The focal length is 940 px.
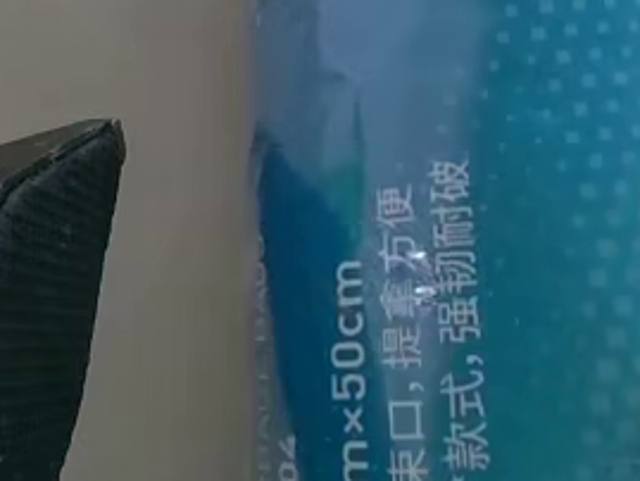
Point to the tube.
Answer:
[529, 136]

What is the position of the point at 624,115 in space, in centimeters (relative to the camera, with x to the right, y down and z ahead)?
(2.4, -1.0, 7.2)

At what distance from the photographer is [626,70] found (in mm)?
72

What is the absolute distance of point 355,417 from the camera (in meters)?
0.075

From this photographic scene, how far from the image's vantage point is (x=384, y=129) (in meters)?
0.075

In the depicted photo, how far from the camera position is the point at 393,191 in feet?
0.243

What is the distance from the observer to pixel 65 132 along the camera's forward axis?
0.298 feet

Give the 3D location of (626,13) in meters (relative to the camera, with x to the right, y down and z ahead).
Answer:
(0.025, -0.018, 0.073)

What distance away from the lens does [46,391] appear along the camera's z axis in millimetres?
81

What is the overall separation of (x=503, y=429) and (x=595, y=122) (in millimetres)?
24

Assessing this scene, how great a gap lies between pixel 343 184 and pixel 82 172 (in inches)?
1.06

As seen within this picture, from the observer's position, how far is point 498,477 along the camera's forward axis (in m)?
0.070

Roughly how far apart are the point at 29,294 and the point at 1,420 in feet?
0.034

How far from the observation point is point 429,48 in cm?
7.4
